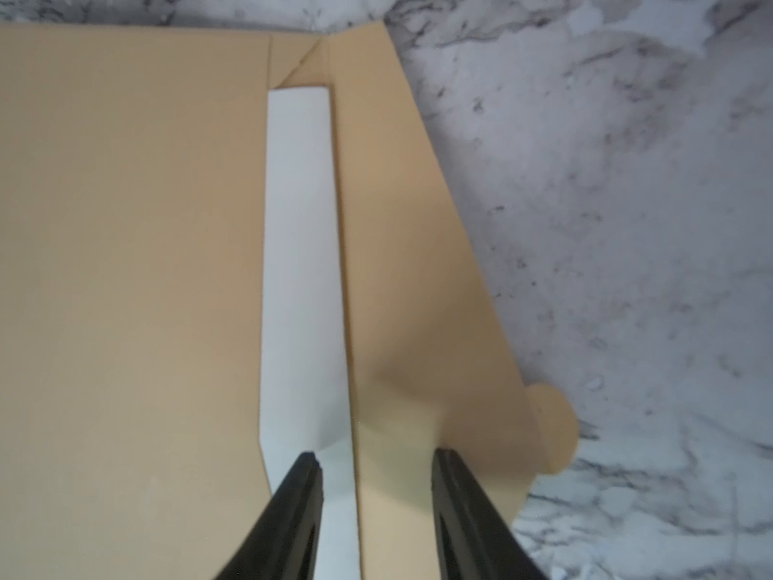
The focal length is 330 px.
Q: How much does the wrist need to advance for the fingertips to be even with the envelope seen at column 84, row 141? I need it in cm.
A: 4.5 cm more.
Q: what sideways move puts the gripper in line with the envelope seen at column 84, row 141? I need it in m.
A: Something like 0.089 m to the left.
